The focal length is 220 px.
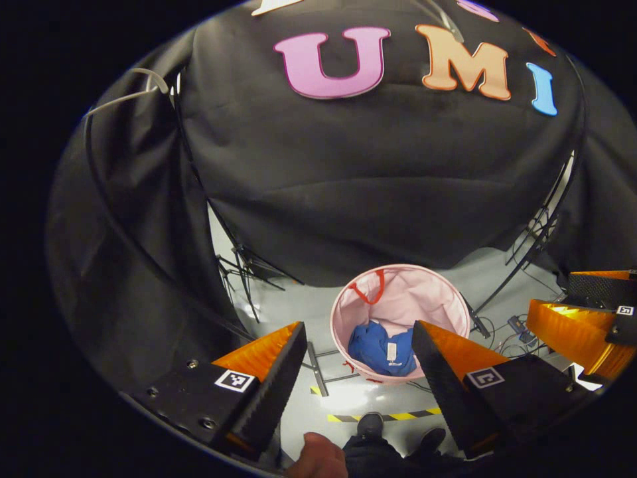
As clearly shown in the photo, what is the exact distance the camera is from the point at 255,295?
1.17 meters

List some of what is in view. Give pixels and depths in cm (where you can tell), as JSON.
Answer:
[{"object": "yellow-and-black striped tape", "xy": [391, 417]}, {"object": "black stand legs", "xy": [247, 273], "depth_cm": 99.2}, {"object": "round pale-pink fabric laundry hamper", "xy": [442, 299], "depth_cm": 47.5}, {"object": "crumpled blue cotton garment", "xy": [381, 350], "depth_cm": 53.7}]

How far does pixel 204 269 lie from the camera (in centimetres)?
67.9

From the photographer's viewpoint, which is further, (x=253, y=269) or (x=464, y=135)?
(x=253, y=269)

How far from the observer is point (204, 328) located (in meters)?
0.58

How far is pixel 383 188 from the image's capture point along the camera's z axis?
0.59 metres

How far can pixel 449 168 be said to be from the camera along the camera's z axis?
51.2cm

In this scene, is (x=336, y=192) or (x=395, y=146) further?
(x=336, y=192)

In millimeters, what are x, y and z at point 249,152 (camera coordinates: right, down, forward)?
(-212, -282, 552)

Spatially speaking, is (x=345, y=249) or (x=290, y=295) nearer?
(x=345, y=249)

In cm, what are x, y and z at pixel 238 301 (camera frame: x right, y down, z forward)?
(-48.8, 41.1, 115.1)

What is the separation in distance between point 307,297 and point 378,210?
680 mm

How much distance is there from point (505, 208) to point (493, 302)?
1.720 ft

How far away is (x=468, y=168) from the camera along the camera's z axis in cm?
49.9

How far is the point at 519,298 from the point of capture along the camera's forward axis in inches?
25.65

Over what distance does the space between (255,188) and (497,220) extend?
888 millimetres

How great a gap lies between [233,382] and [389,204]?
2.133 feet

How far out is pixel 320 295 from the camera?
1.08 metres
